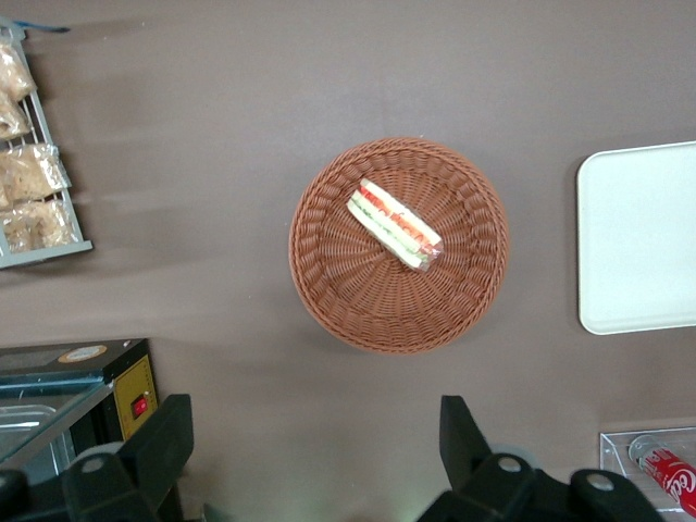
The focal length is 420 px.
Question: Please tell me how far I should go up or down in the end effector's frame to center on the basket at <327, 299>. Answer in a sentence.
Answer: For the arm to point straight at the basket at <327, 299>, its up/down shift in gripper coordinates is 2.7 in down.

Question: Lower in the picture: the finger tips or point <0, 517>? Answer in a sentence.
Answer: Point <0, 517> is lower in the picture.

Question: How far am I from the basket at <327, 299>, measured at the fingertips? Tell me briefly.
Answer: Estimated at 17.4 in.

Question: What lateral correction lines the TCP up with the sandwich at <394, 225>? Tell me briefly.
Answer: For the sandwich at <394, 225>: 2.6 in to the right.

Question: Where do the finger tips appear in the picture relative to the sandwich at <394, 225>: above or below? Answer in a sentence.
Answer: In the picture, the finger tips are below the sandwich at <394, 225>.

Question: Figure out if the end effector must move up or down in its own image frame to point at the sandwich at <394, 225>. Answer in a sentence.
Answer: Shift up.

